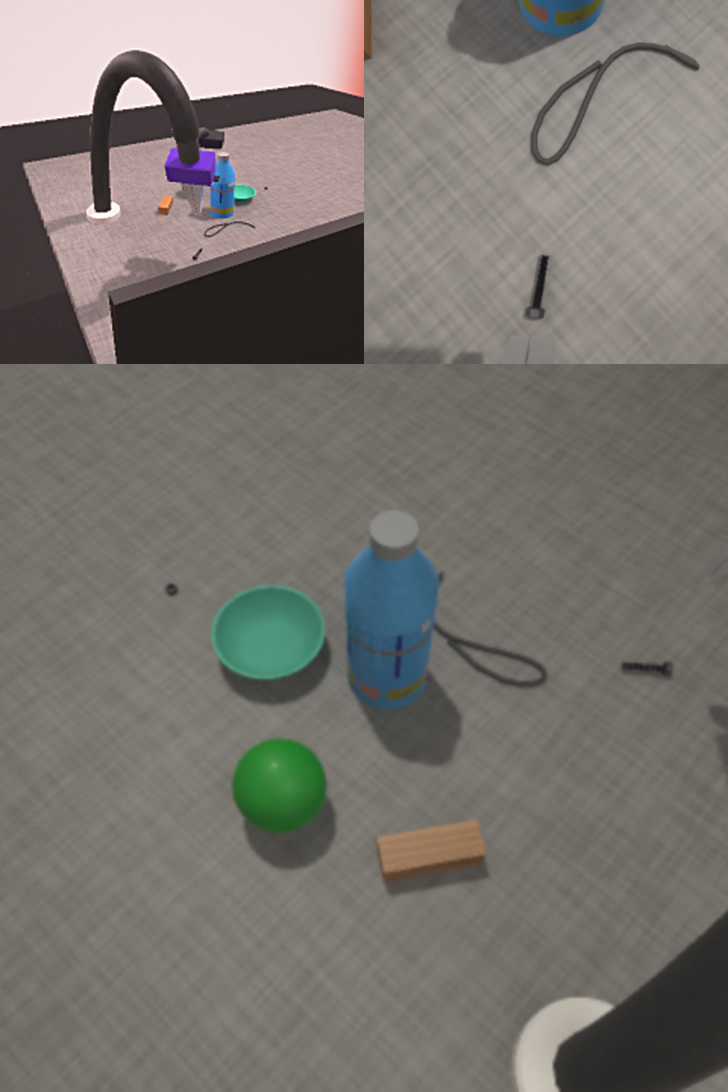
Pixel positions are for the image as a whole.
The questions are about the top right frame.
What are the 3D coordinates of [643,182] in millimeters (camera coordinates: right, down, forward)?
(67, 0, 264)

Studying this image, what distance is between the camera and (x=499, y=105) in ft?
0.912

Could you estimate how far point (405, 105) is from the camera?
11.05 inches

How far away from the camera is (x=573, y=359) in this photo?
24.5cm

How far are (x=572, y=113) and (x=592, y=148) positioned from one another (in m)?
0.029

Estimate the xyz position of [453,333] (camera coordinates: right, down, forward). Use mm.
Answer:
(-59, 97, 251)

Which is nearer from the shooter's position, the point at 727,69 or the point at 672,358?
the point at 672,358

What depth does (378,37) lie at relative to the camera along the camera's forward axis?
291 mm

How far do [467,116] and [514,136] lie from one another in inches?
1.42

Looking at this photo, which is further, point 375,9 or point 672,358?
point 375,9

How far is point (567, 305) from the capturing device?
0.251m

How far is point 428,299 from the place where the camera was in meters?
0.256

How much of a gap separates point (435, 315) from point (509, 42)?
0.197m

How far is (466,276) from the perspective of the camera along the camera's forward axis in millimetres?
257

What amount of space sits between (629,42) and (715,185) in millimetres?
120

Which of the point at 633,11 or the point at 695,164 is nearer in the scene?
the point at 695,164

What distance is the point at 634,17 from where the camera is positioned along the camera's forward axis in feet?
0.939

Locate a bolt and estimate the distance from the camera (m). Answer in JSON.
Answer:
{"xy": [538, 293], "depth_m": 0.246}
